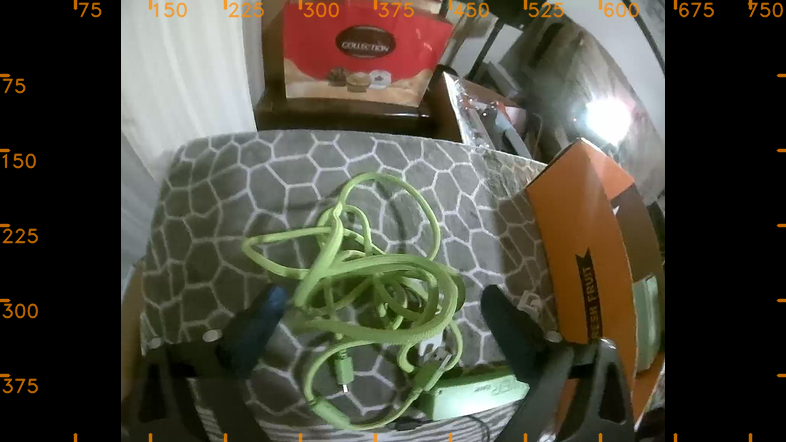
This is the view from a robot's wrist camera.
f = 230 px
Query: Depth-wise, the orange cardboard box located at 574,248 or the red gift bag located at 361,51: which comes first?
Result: the orange cardboard box
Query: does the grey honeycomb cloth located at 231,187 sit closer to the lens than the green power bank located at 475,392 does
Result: no
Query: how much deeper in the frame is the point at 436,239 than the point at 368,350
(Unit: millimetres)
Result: around 38 millimetres
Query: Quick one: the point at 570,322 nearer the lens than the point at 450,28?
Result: yes
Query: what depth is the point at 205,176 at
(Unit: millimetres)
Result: around 150 millimetres
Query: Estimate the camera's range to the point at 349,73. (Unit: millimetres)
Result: around 420 millimetres
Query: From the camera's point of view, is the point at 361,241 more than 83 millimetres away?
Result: yes
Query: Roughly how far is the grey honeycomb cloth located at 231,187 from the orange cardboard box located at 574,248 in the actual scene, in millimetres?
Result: around 302 millimetres
